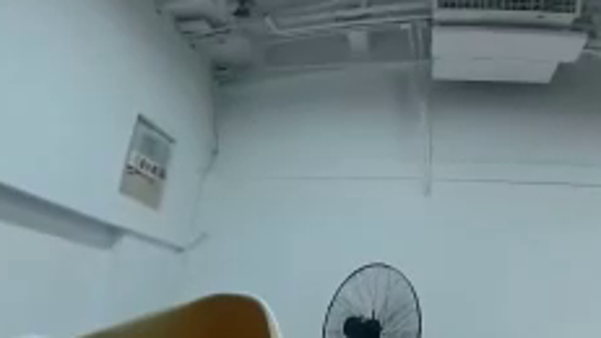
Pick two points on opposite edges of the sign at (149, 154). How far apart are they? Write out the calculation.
Actual span ≈ 54.0 cm
Edge pixels: (138, 200), (157, 124)
Apparent span = √((157 - 138)² + (200 - 124)²) = 78 px
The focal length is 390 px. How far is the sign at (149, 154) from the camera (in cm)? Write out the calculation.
Distance from the camera = focal length × actual span / apparent span = 390 × 54.0 / 78 = 270.0 cm
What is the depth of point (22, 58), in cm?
157.0
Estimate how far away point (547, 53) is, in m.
2.161
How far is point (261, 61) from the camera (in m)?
3.135
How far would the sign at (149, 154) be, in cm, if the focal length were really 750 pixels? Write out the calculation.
Distance from the camera = focal length × actual span / apparent span = 750 × 54.0 / 78 = 519.2 cm
